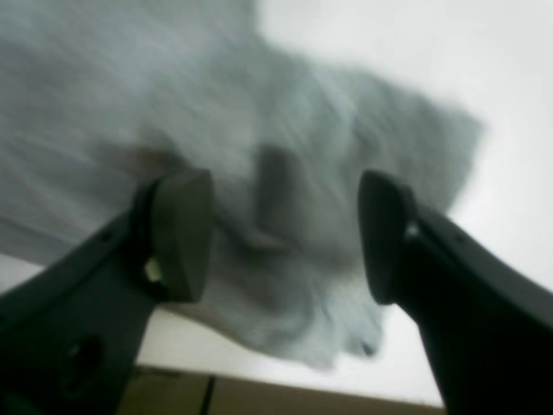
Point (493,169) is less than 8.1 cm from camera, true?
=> Nope.
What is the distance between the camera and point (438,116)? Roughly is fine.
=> About 19 cm.
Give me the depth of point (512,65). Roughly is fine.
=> About 19 cm.
